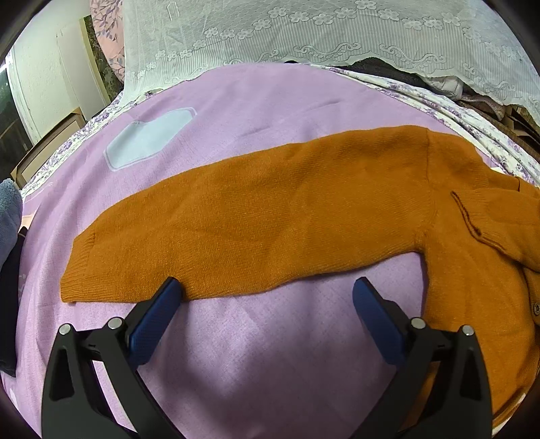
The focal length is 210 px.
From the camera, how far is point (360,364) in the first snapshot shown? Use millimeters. Around 80 millimeters.
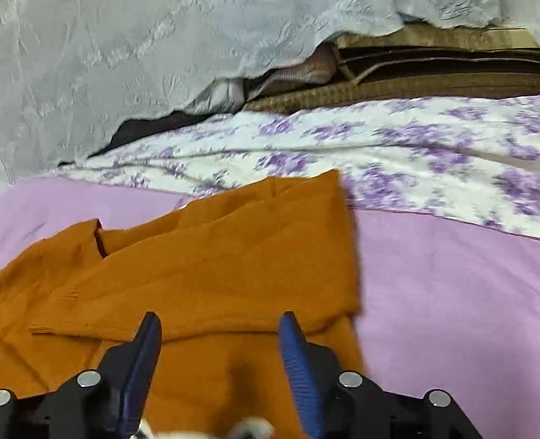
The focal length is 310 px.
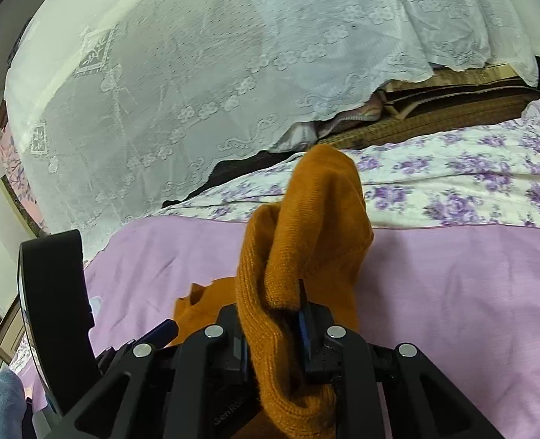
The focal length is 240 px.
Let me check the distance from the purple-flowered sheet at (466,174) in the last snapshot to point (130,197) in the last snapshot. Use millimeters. Around 841 millimeters.
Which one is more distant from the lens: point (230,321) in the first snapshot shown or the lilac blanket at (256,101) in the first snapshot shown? The lilac blanket at (256,101) in the first snapshot shown.
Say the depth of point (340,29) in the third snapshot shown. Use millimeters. Around 338 millimeters.
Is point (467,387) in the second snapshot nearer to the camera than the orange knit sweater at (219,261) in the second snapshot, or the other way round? Point (467,387) in the second snapshot.
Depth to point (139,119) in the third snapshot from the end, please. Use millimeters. Around 324 millimeters.
